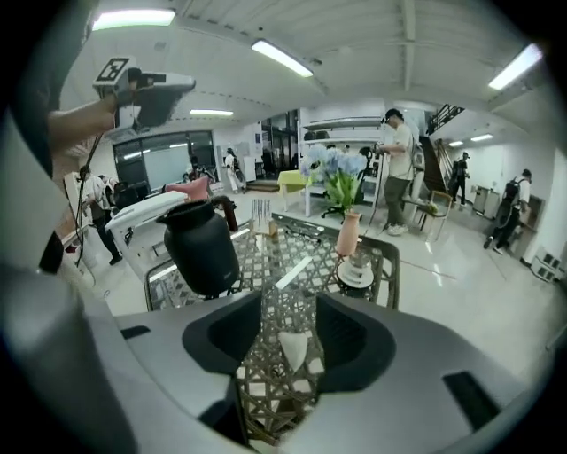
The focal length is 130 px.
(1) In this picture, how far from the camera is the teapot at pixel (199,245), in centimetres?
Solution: 20.2 cm
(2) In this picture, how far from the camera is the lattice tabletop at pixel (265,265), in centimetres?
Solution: 37.1 cm
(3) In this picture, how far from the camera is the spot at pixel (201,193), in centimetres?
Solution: 175.7 cm
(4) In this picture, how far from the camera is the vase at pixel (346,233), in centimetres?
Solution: 34.2 cm
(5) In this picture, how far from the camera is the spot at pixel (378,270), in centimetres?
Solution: 32.3 cm
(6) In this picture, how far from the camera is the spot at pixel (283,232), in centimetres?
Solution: 51.5 cm
